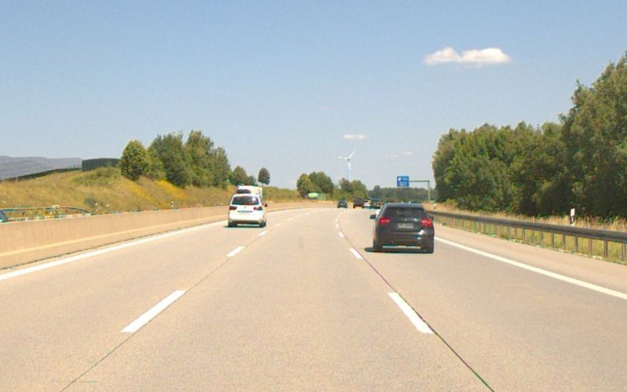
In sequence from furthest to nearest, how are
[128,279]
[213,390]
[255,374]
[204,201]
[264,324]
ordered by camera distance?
[204,201] > [128,279] > [264,324] > [255,374] > [213,390]

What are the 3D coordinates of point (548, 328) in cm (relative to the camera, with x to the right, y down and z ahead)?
(284, 152, 1434)

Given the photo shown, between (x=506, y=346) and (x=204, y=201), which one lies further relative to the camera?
(x=204, y=201)

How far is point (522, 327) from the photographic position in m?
14.3

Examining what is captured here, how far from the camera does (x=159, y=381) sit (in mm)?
9924

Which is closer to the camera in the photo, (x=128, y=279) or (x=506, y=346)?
(x=506, y=346)

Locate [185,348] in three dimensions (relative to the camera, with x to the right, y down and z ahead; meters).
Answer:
(-1.28, 1.47, 12.03)

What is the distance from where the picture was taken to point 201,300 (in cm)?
1749

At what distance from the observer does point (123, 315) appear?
15.3 metres

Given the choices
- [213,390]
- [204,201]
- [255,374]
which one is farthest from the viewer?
[204,201]

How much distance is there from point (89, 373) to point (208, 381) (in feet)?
3.72

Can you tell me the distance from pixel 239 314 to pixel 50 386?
6147 mm

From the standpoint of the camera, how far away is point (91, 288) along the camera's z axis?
19593 millimetres

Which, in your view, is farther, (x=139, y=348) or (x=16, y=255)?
(x=16, y=255)

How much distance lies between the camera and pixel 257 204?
59.6 meters

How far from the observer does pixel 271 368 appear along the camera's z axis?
420 inches

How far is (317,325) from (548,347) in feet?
10.3

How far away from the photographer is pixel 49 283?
2048cm

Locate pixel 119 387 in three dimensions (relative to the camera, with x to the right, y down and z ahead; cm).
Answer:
(-155, 145, 955)

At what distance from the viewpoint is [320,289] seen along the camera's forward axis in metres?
20.1

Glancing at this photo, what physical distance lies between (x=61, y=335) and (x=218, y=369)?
3215mm

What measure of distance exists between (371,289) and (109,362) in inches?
375

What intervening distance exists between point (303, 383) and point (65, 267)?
1614cm
